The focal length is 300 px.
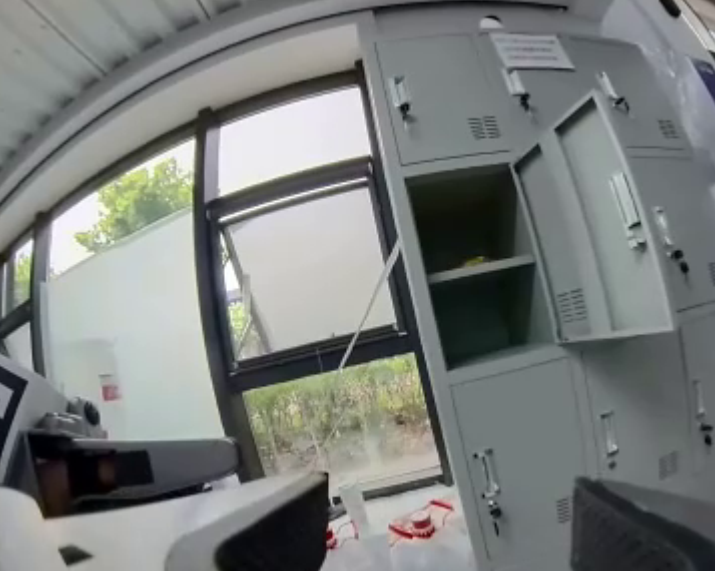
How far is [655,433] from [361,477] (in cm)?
122.3

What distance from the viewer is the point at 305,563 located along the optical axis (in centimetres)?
6.3

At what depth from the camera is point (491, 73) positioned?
2.196 ft

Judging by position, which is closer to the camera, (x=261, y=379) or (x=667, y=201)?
(x=667, y=201)

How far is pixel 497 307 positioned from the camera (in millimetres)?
926

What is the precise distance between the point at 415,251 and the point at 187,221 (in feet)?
4.910

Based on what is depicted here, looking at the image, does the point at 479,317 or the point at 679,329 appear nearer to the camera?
the point at 679,329

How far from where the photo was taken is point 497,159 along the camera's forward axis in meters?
0.618

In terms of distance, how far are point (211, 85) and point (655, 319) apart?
2.138 meters

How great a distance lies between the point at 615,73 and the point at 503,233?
62.6 centimetres

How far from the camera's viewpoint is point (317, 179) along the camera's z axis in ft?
4.943

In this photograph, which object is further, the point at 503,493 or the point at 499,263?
the point at 499,263

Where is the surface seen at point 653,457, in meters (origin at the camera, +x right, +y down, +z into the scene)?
(0.654, 0.383, 0.398)

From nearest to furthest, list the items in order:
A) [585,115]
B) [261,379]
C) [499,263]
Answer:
1. [585,115]
2. [499,263]
3. [261,379]

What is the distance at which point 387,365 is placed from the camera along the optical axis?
1.315 metres

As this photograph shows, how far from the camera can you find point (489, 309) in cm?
93.1

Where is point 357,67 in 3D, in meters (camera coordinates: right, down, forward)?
(-0.059, -1.256, 1.619)

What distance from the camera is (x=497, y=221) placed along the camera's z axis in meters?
0.822

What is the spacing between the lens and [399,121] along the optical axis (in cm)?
68.1

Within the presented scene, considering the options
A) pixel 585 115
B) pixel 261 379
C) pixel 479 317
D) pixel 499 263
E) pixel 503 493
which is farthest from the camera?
pixel 261 379

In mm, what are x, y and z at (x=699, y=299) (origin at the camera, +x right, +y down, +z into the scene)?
(821, 0, 441)

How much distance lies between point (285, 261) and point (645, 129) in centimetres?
152.1

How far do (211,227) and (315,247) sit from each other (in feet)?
1.809
